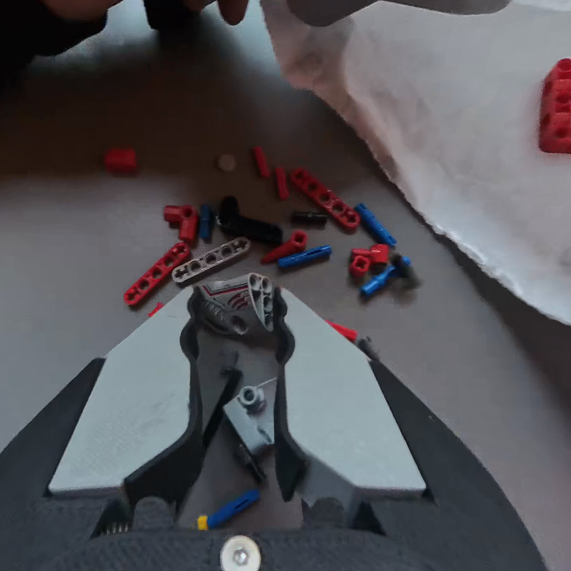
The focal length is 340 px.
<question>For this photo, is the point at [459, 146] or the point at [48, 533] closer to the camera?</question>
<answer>the point at [48, 533]</answer>
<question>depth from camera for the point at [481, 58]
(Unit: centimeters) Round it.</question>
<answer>about 17 centimeters</answer>
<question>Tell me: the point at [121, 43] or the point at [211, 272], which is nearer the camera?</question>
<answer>the point at [211, 272]</answer>
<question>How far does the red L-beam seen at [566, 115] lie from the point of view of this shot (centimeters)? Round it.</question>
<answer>about 17 centimeters</answer>
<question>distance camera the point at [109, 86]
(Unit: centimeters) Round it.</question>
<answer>about 18 centimeters</answer>
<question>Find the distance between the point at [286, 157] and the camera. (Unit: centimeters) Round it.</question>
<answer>about 17 centimeters</answer>
